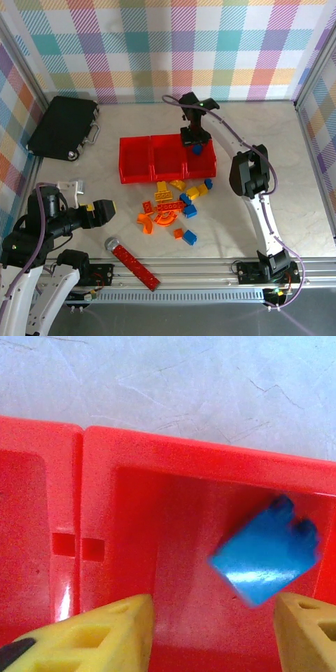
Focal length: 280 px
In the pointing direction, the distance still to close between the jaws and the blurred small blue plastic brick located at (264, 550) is 3.5 cm.
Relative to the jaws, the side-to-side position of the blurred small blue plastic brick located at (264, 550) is 2.3 cm to the right.
